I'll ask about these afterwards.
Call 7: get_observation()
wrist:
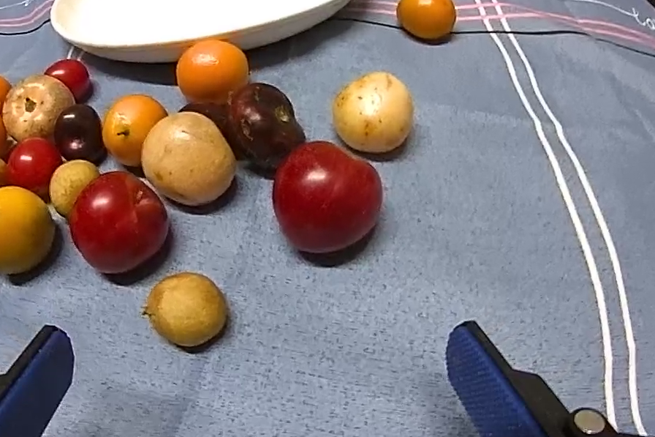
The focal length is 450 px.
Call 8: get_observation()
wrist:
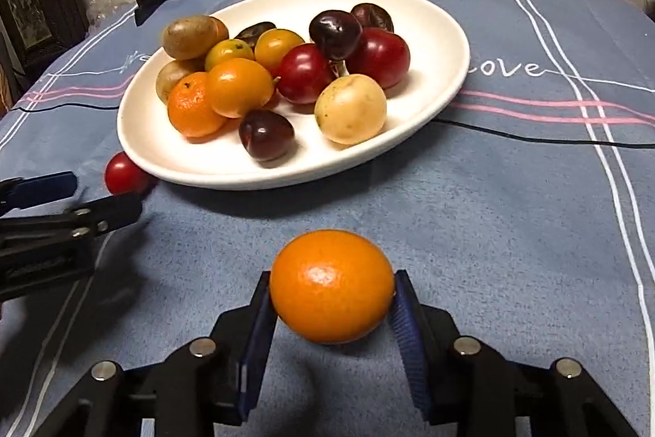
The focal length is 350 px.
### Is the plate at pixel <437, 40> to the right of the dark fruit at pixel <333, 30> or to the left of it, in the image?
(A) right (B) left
A

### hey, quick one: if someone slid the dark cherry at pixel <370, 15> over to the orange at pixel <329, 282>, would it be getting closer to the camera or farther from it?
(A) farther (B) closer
B

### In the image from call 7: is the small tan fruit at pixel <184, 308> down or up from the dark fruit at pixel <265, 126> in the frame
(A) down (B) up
A

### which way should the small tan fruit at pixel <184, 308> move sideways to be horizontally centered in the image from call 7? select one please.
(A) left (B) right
B

